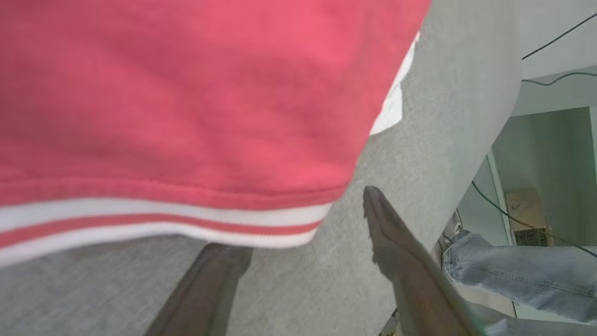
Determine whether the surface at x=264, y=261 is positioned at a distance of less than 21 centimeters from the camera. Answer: Yes.
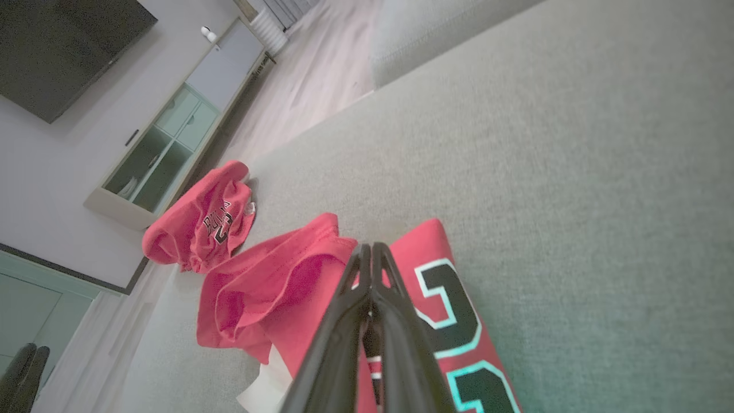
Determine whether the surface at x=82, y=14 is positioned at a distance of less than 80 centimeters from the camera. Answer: No.
